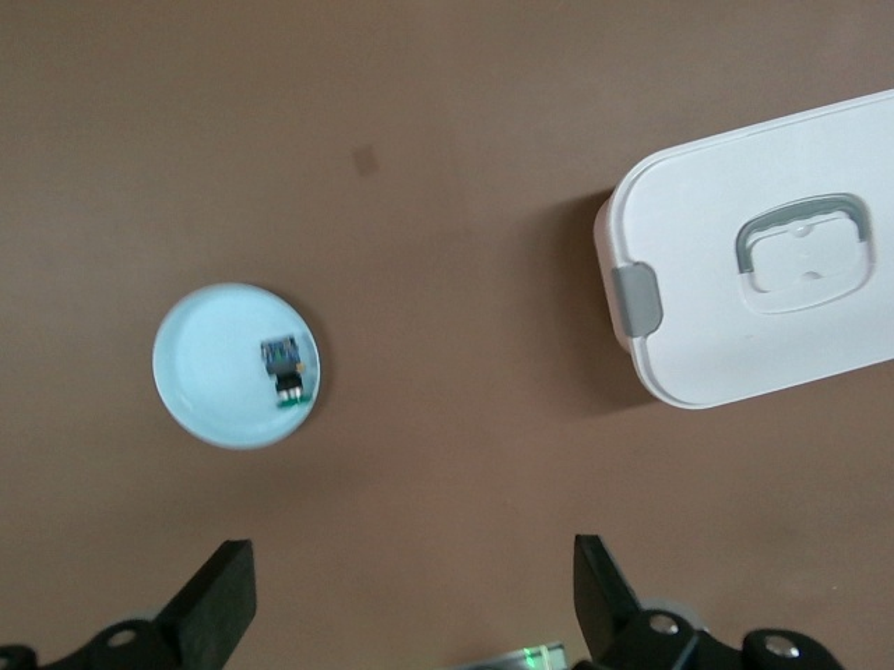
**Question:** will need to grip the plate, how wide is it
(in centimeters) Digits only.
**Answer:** 18.6

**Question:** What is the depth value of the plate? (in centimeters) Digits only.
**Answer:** 61.8

